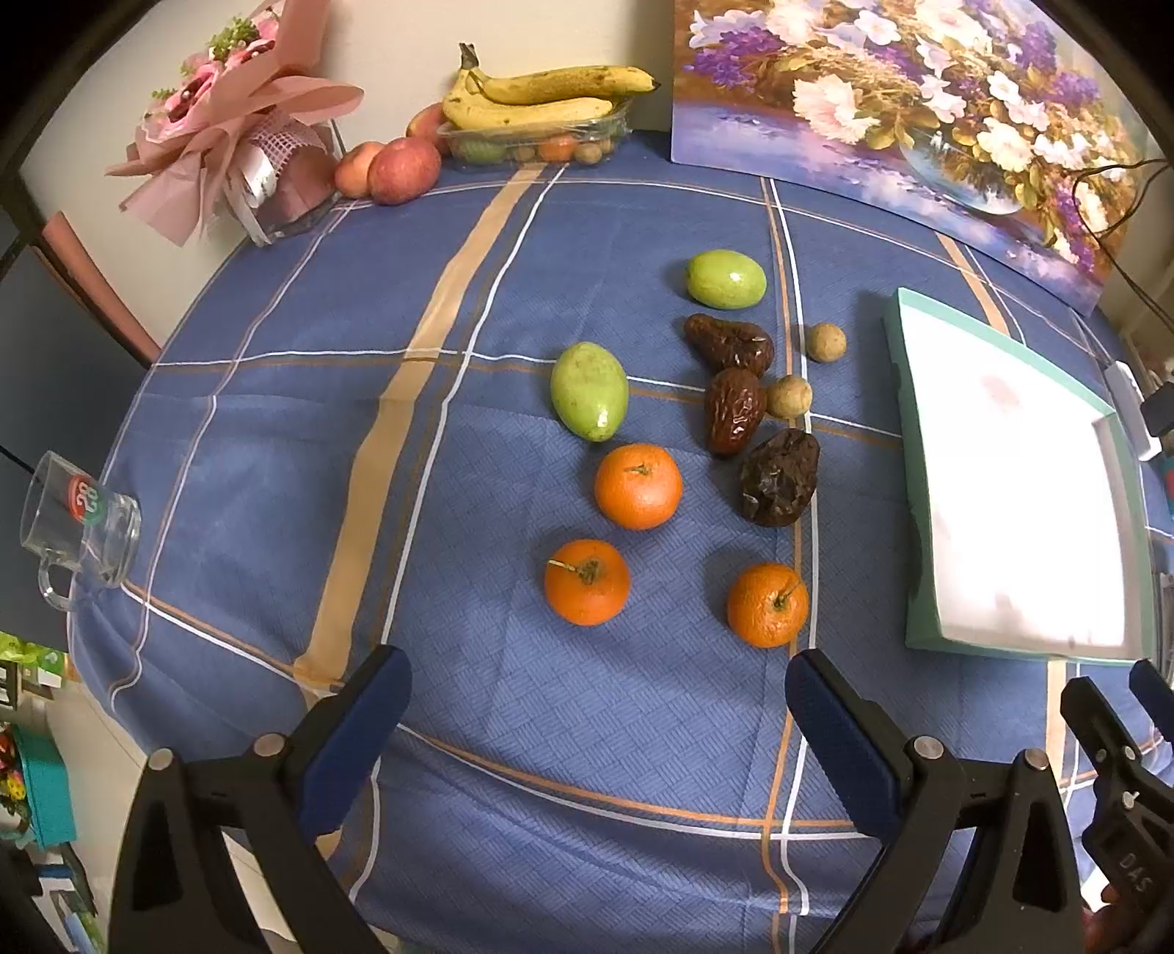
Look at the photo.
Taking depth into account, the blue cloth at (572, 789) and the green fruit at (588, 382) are 0.18m apart.
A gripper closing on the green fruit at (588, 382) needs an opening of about 0.04m.
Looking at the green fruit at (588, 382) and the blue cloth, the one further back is the green fruit.
